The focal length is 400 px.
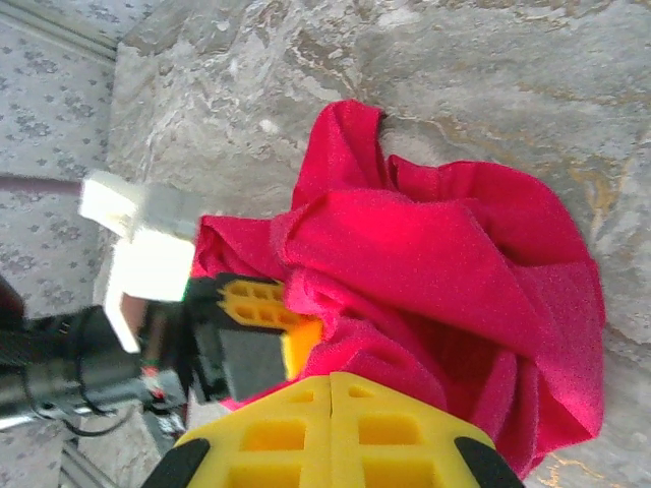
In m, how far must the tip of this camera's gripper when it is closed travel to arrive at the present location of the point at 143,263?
0.115

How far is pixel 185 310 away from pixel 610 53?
0.875ft

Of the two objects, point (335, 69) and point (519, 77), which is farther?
point (335, 69)

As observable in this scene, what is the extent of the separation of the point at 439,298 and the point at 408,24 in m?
0.239

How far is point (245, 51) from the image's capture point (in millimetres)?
441

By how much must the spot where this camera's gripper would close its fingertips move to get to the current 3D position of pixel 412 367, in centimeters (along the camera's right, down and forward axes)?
(2.2, -0.2, 1.5)

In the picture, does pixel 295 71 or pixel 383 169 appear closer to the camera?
pixel 383 169

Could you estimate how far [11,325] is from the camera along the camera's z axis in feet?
0.600

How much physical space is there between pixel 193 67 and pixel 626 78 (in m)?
0.474

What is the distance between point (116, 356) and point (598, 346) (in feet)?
0.774

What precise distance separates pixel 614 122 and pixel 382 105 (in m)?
0.155

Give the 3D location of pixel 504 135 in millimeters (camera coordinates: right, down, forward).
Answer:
(111, -68, 247)

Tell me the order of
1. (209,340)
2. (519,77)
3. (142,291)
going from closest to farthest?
(142,291)
(209,340)
(519,77)

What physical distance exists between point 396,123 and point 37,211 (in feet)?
2.183

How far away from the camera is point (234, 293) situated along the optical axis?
9.14 inches

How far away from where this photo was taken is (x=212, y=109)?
0.474 meters

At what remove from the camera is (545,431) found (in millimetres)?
191

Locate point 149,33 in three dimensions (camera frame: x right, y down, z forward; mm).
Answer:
(-281, -335, 622)

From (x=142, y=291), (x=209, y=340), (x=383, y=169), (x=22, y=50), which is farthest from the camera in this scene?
(x=22, y=50)

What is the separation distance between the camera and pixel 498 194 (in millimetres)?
231

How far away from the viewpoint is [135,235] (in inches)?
6.44

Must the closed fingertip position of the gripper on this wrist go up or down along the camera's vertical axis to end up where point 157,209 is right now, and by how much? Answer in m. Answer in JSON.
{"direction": "up", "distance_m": 0.050}

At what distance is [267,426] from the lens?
7.2 cm

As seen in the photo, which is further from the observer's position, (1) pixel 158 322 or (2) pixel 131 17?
(2) pixel 131 17

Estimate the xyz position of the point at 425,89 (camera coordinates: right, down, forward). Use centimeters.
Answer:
(7.1, -11.2, 28.6)

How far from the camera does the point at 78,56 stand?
0.731 meters

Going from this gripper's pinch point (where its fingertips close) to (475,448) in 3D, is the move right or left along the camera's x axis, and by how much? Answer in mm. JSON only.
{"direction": "right", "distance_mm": 22}
